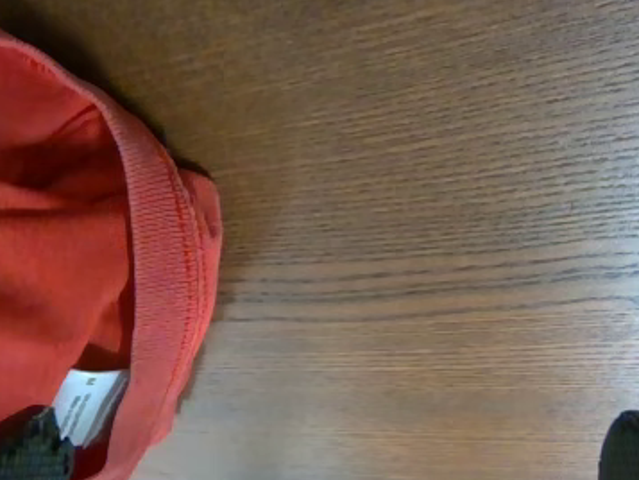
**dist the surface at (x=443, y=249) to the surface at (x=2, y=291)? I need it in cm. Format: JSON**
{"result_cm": 13.2}

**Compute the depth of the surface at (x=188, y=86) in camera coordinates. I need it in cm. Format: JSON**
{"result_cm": 17.6}

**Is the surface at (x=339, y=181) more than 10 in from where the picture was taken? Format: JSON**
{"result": false}

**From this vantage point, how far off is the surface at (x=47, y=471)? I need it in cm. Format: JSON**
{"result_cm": 9.2}

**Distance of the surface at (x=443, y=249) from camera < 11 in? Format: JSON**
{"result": true}

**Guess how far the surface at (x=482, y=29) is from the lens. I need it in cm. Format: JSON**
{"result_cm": 14.6}

